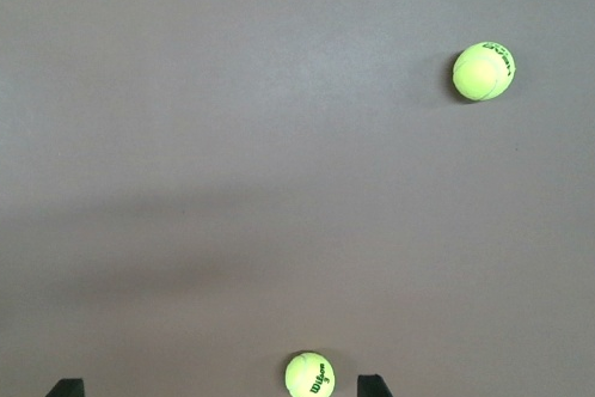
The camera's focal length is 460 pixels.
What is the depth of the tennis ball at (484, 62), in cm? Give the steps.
True size ≈ 6.4 cm
Opposite edges: (484, 42), (484, 99)
Size in the image = 99 - 42 = 57 px
Depth = focal length × true size / size in the image = 460 × 6.4 / 57 = 51.6 cm
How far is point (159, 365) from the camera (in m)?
0.676
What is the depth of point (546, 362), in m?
0.656
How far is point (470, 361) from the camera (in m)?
0.660
